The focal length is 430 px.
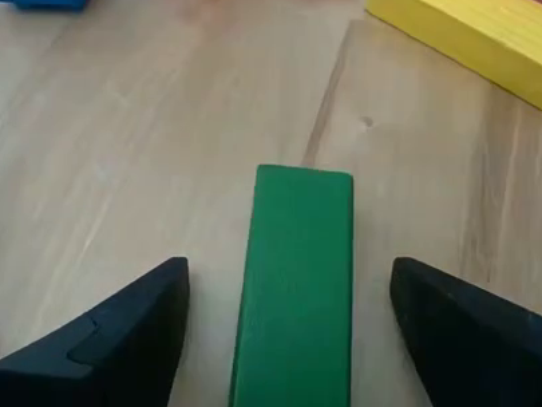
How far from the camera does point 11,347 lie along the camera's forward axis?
0.100 m

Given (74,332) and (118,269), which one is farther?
(118,269)

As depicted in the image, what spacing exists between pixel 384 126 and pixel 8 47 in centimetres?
12.5

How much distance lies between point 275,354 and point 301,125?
7.0 cm

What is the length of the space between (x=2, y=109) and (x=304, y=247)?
0.339 feet

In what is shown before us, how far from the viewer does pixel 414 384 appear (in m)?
0.102

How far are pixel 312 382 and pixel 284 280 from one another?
0.021 meters

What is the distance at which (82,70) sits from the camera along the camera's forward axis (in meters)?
0.136

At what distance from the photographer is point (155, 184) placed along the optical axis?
0.395 feet

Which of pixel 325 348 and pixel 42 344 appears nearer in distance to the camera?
pixel 42 344

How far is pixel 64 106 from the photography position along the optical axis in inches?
5.12

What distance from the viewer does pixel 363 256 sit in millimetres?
115

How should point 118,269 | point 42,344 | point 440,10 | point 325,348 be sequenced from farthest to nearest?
1. point 440,10
2. point 118,269
3. point 325,348
4. point 42,344

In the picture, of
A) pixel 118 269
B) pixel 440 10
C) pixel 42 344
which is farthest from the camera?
pixel 440 10

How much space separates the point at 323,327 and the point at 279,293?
11 mm

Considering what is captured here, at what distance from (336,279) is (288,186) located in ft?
0.079

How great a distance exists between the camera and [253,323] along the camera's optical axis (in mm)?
89

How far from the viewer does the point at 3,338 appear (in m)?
0.101

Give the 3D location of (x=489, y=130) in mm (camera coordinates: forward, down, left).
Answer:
(134, -22, -66)

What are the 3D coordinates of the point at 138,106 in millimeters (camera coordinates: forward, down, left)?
(131, -30, 41)

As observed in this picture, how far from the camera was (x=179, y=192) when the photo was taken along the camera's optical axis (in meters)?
0.120

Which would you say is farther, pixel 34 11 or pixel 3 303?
pixel 34 11

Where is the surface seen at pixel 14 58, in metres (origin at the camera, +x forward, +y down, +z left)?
(0.137, -0.048, 0.084)
